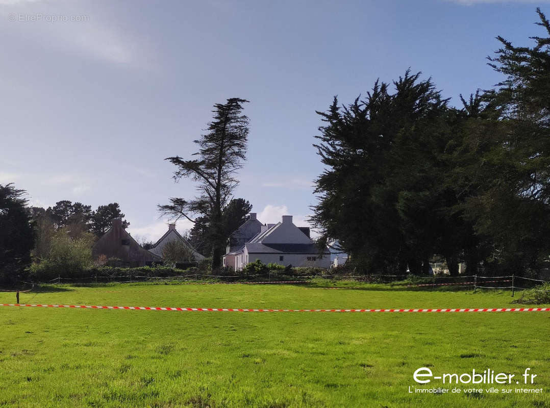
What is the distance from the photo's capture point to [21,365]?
24.7 feet

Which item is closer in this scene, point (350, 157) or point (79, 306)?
point (79, 306)

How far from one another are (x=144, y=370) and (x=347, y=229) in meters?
33.5

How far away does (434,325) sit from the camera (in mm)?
12500

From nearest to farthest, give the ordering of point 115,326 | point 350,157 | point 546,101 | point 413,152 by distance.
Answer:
point 115,326 → point 546,101 → point 413,152 → point 350,157

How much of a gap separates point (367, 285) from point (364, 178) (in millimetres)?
8593

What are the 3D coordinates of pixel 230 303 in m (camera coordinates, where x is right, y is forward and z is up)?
(-1.88, 20.92, -4.23)

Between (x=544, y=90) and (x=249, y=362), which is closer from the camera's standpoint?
(x=249, y=362)

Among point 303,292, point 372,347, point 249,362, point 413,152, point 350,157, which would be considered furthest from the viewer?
point 350,157

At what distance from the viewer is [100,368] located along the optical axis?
7242 mm

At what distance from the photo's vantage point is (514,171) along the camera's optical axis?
21.5 m

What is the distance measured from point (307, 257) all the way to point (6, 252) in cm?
3618

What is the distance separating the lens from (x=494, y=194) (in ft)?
74.9

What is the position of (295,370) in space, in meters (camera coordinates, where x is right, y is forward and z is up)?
(0.29, 7.18, -2.44)

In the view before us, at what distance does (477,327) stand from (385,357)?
199 inches

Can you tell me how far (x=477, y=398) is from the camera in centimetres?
588

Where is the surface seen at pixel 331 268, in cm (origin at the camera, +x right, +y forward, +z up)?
(568, 4906, -640)

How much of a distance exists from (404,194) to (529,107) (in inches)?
464

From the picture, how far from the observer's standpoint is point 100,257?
65.1m

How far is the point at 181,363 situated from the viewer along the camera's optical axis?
24.8 ft

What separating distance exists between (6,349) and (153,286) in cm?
2925

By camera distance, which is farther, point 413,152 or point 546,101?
point 413,152

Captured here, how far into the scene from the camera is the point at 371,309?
671 inches
